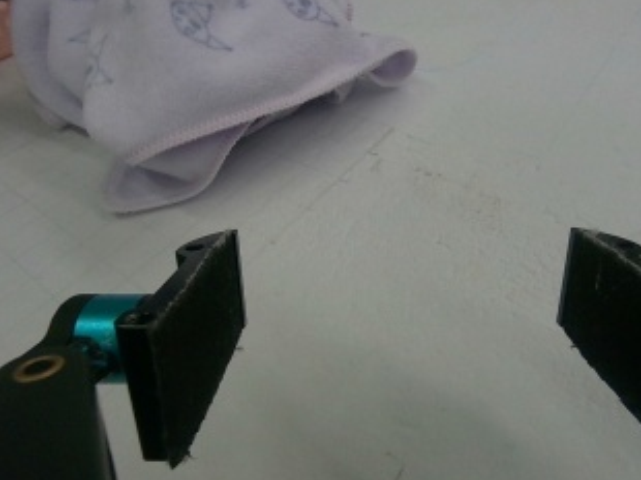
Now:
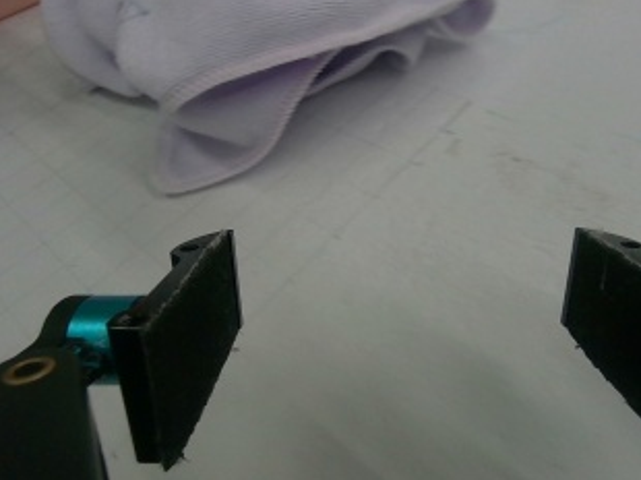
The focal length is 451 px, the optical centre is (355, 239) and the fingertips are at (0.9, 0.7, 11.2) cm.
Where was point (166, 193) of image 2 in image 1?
[125, 214]
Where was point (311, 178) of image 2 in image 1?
[251, 197]
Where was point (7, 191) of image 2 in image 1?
out of view
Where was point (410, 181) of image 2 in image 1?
[338, 194]
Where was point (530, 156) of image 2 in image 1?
[439, 170]
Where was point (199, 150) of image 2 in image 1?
[151, 180]
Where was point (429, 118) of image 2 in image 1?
[357, 143]
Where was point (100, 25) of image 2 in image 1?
[68, 76]
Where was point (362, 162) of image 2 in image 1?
[298, 181]
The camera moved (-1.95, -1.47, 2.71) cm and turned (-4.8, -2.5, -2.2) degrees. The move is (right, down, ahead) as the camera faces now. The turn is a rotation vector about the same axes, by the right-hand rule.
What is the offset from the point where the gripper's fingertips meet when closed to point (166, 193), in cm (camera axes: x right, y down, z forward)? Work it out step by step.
In image 1: (125, 214)
Lens distortion: small
With the camera's turn undone = (125, 214) rotated by (4.8, 2.5, 2.2) degrees = (149, 168)
Parallax in y = 168 - 193 = -25 px
Pixels from centre = 168 - 239 = -71 px
Depth = (focal length × move down - pixels from centre × move ahead) / parallax = (451 × (-1.47) - (-71) × 2.71) / (-25) = (-662.97 - (-192.41)) / (-25) = -470.56 / (-25) = 18.8 cm
Right of the camera = (x - centre x) × depth / focal length = (166 - 355) × 18.8 / 451 = -7.9 cm
Down from the camera = (y - centre y) × depth / focal length = (193 - 239) × 18.8 / 451 = -1.9 cm
Offset = (right, down, depth) - fingertips = (-7.9, -1.9, 18.8) - (0.9, 0.7, 11.2) = (-8.8, -2.6, 7.6) cm
Would closing now pinch that exact spot? no
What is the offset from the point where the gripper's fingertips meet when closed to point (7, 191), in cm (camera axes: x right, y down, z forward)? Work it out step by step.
In image 1: out of view, so can't triangulate
Estimated depth ≈ 20.7 cm
Right of the camera = (x - centre x) × depth / focal length = (7 - 355) × 20.7 / 451 = -16.0 cm
Down from the camera = (y - centre y) × depth / focal length = (191 - 239) × 20.7 / 451 = -2.2 cm
Offset = (right, down, depth) - fingertips = (-16.0, -2.2, 20.7) - (0.9, 0.7, 11.2) = (-16.9, -2.9, 9.5) cm
Would closing now pinch that exact spot? no
